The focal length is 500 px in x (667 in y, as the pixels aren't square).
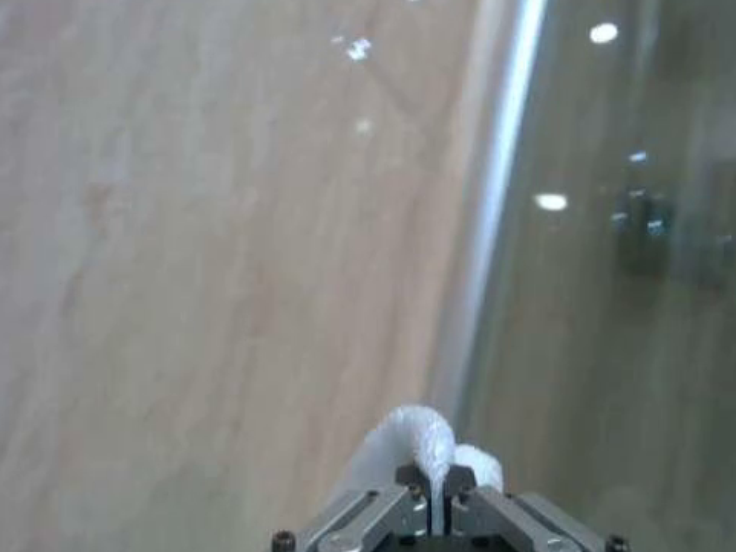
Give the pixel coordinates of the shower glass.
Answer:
[707, 202]

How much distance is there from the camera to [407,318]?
18.01 inches

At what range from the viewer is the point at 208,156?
29.7 centimetres

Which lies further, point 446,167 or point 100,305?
point 446,167

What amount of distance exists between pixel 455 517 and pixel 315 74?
260mm

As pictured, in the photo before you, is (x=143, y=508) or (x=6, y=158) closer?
(x=6, y=158)

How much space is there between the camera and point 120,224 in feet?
0.861

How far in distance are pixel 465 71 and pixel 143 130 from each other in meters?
0.333

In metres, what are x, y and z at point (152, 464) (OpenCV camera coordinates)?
(-0.119, 0.079, 0.283)

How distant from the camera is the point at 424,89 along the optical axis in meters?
0.450

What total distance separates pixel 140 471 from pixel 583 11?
57.6cm

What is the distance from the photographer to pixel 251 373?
0.330 meters

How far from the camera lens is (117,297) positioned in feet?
0.864

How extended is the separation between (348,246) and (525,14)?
34.2 centimetres

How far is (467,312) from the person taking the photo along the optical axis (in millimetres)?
504

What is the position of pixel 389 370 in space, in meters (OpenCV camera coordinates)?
(0.021, 0.063, 0.443)

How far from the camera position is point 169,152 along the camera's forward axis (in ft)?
0.915

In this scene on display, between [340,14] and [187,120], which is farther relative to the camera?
[340,14]
